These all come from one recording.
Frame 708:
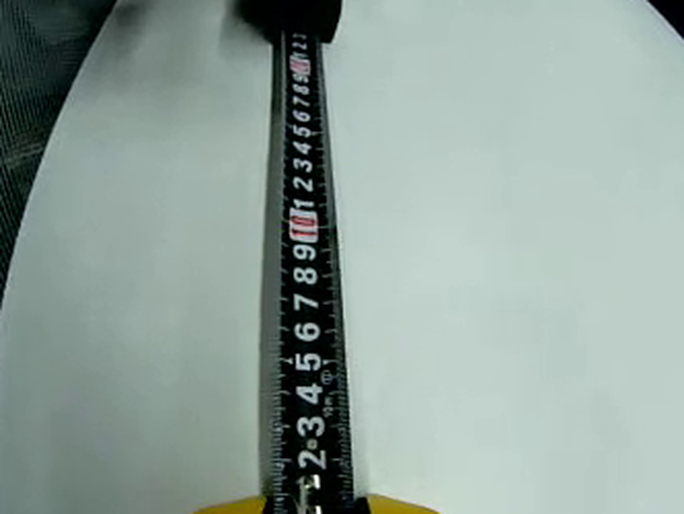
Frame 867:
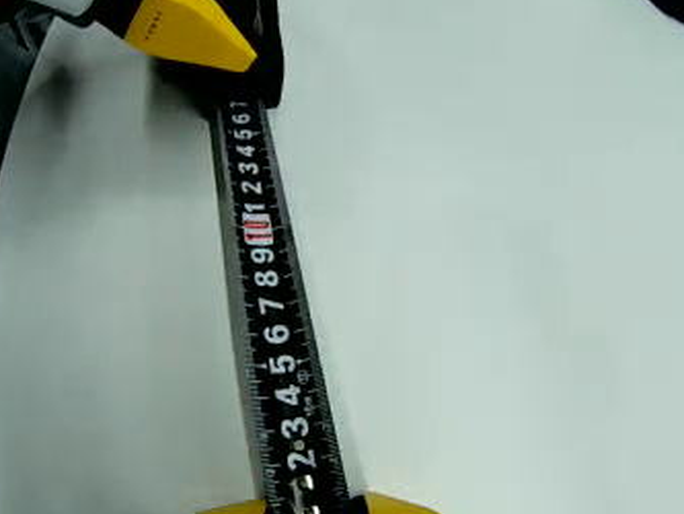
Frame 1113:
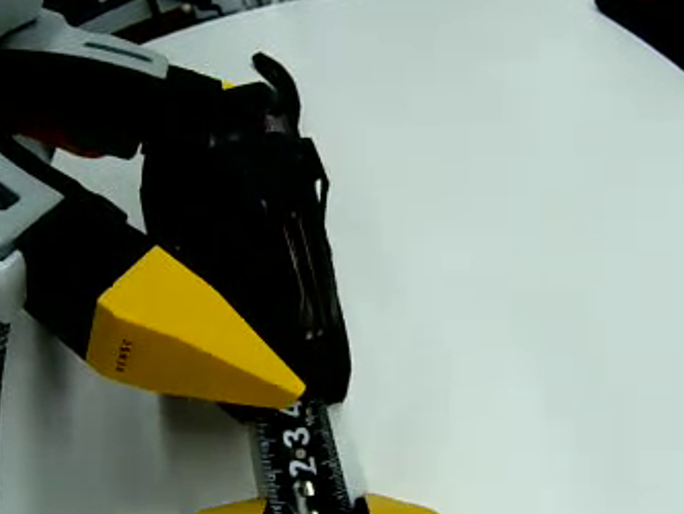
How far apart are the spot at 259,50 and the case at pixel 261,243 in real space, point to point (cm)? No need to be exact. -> 30
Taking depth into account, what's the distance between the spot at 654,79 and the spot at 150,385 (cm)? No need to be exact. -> 40
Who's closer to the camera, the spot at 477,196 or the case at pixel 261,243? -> case at pixel 261,243
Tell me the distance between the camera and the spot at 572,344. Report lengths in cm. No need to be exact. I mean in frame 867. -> 14
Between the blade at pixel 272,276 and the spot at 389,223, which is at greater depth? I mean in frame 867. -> spot at 389,223
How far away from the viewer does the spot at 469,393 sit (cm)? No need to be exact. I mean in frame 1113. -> 14
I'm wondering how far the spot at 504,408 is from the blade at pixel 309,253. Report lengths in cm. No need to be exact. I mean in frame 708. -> 9
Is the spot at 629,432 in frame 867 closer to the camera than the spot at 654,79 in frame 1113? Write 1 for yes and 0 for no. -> 1
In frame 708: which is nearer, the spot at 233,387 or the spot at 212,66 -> spot at 233,387
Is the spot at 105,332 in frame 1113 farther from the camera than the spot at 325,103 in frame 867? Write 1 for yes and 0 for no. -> 0
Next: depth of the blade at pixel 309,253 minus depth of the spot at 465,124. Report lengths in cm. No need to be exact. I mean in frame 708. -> -4
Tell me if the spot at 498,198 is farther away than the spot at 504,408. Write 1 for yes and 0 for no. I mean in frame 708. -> 1
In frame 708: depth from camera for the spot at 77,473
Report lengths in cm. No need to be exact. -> 11
